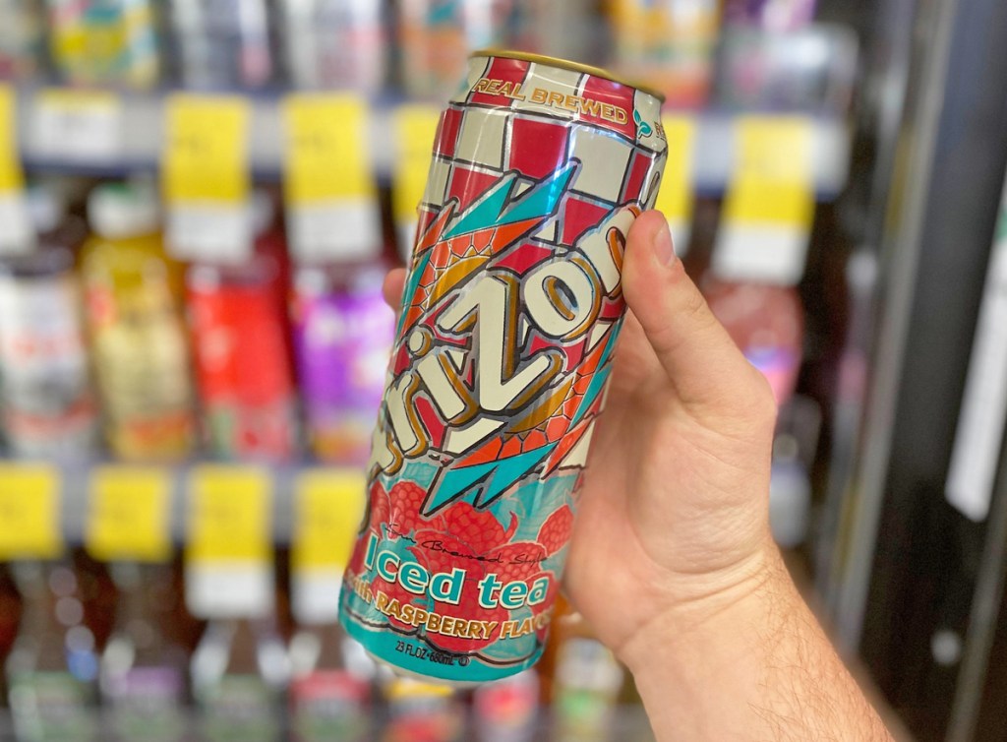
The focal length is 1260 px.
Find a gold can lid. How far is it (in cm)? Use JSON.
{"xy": [569, 67], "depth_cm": 37.2}
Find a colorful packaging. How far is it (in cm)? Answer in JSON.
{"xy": [498, 365], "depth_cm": 37.7}
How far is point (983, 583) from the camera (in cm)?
47.3
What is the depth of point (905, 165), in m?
0.504
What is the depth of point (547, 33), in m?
0.522
